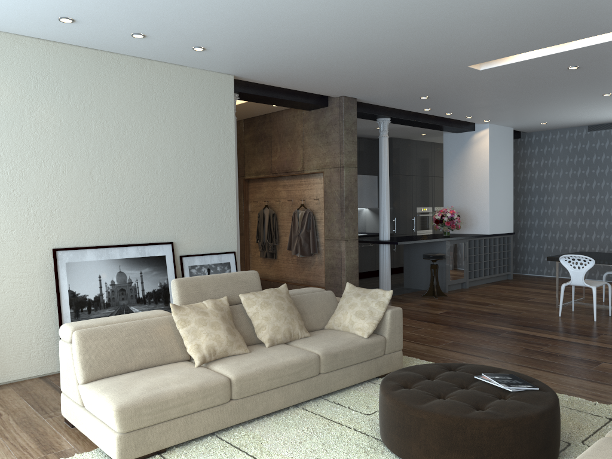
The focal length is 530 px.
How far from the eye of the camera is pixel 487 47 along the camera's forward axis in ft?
16.8

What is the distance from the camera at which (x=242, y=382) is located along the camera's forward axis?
11.5ft

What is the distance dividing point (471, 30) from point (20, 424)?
4.71 m

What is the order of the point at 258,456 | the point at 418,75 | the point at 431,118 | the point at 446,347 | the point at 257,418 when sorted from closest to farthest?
1. the point at 258,456
2. the point at 257,418
3. the point at 446,347
4. the point at 418,75
5. the point at 431,118

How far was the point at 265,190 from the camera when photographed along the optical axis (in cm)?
877

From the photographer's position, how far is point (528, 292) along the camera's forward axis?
8936mm

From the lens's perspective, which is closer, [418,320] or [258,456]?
[258,456]

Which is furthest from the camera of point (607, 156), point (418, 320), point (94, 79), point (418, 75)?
point (607, 156)

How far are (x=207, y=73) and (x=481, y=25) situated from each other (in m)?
2.88

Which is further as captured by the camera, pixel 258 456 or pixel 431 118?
pixel 431 118

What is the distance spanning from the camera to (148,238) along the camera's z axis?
5.39 m

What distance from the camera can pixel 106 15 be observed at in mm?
4158

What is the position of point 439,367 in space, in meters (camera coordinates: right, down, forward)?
(0.92, 0.95, 3.64)

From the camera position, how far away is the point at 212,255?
587 centimetres

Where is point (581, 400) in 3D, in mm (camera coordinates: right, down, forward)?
(2032, 1260, 3913)

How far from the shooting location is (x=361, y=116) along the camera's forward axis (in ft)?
27.1

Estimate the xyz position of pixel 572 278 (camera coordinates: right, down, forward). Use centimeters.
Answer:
(343, 64, 683)

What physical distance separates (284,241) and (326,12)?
15.5 feet

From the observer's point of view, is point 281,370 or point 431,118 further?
point 431,118

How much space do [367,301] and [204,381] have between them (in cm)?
173

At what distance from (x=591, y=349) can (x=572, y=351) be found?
25cm

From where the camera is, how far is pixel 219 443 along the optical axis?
3277 millimetres

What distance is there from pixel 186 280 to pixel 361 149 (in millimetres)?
7974
